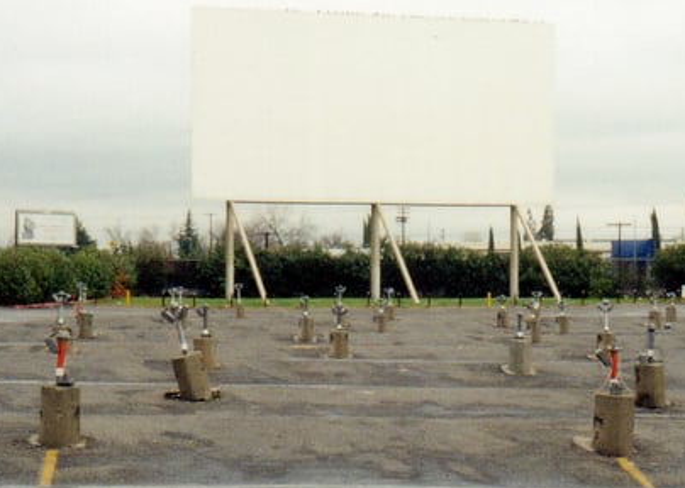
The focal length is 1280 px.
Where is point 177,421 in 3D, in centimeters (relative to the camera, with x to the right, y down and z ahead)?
(-232, 249, 1801)

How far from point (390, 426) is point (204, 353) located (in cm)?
732

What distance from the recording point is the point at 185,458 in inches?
619

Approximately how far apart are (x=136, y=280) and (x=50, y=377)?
163ft

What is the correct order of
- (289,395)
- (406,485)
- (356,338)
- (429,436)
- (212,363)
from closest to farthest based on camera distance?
1. (406,485)
2. (429,436)
3. (289,395)
4. (212,363)
5. (356,338)

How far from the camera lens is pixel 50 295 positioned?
188 feet

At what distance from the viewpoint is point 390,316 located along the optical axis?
42785 mm

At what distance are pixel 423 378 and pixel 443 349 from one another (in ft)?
22.4

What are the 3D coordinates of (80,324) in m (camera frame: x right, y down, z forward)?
(-6.70, 2.07, 33.01)

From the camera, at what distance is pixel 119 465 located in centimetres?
1509

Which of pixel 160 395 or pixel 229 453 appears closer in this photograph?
pixel 229 453

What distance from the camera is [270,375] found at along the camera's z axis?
81.8 ft

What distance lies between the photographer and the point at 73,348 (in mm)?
29219

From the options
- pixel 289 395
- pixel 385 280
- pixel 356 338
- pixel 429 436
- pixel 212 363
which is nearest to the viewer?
pixel 429 436

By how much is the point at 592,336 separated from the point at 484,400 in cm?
1674

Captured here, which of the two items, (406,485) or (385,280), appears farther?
(385,280)

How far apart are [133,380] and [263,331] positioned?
46.9ft

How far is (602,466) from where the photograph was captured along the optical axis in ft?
50.8

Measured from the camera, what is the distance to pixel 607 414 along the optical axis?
1585 centimetres

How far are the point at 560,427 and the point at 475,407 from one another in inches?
109

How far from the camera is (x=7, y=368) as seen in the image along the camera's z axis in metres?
24.6

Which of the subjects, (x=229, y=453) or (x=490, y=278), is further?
(x=490, y=278)

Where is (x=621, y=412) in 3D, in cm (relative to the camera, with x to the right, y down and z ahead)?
(349, 211, 1578)
